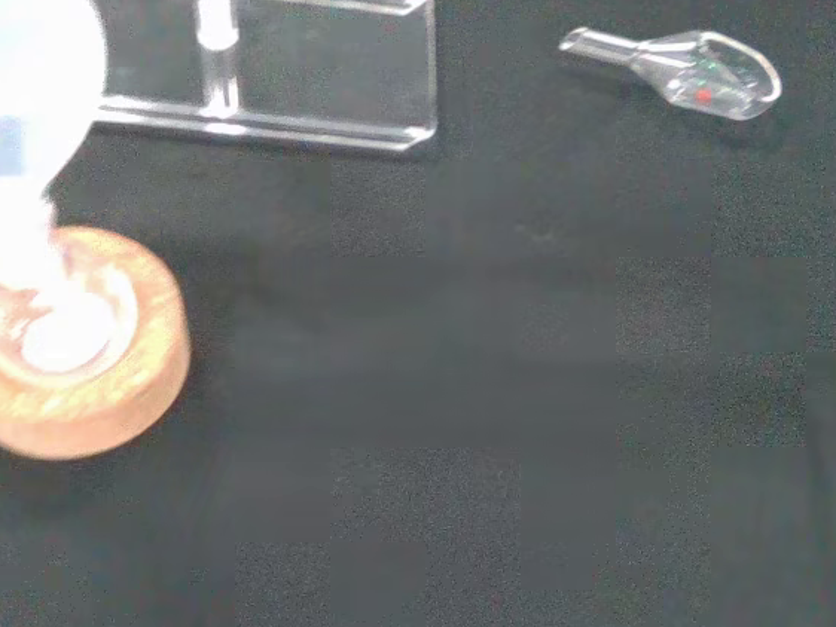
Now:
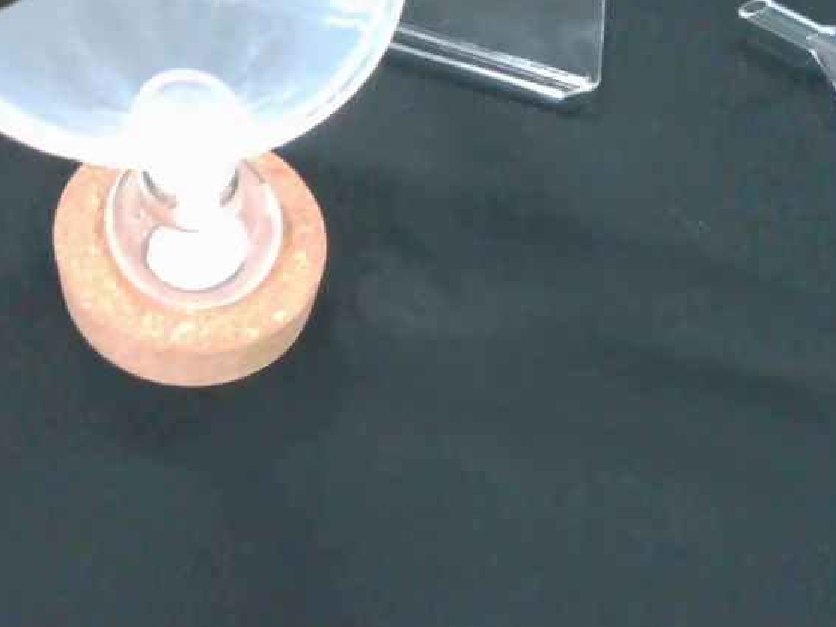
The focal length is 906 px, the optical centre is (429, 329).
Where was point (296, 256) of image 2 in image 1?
[151, 324]
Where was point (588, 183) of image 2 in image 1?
[437, 217]
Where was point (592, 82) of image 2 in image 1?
[429, 130]
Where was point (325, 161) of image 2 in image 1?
[186, 238]
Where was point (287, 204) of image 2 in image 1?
[140, 281]
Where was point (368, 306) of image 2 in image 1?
[239, 359]
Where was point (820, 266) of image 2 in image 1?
[665, 253]
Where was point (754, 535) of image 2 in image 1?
[626, 503]
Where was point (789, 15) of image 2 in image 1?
[603, 40]
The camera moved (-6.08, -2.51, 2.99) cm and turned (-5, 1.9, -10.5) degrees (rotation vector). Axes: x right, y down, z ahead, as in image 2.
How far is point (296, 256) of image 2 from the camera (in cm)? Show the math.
In image 1: (151, 324)
Lens distortion: small
Without the rotation = (151, 324) rotated by (5, -1.9, 10.5) degrees = (129, 190)
Parallax in x = 129 - 296 = -167 px
Pixels from centre = 129 - 429 = -300 px
Depth = (focal length * move right - pixels from centre * move ahead) / parallax = (906 * (-6.08) - (-300) * 2.99) / (-167) = (-5508.48 - (-897)) / (-167) = -4611.48 / (-167) = 27.6 cm
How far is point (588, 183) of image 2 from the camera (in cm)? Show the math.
In image 1: (437, 217)
Lens distortion: small
Without the rotation = (437, 217) rotated by (5, -1.9, 10.5) degrees = (435, 137)
Parallax in x = 435 - 588 = -153 px
Pixels from centre = 435 - 429 = 6 px
Depth = (focal length * move right - pixels from centre * move ahead) / parallax = (906 * (-6.08) - 6 * 2.99) / (-153) = (-5508.48 - 17.94) / (-153) = -5526.42 / (-153) = 36.1 cm
